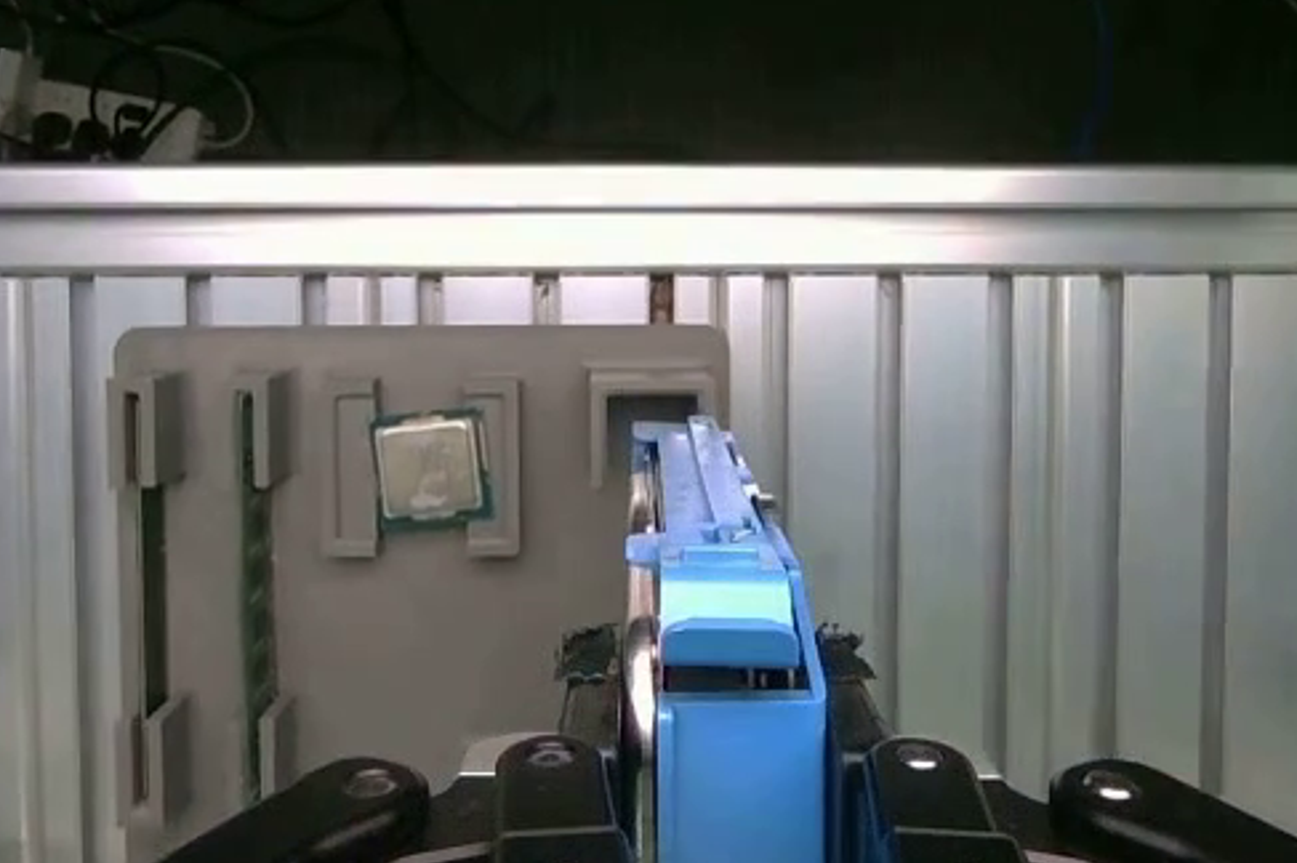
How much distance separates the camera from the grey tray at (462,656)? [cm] 35.9 centimetres
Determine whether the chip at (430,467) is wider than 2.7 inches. Nope
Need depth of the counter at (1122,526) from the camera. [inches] 14.7 inches
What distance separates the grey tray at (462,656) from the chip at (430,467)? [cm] 6.9 centimetres
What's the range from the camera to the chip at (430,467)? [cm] 34.4 centimetres
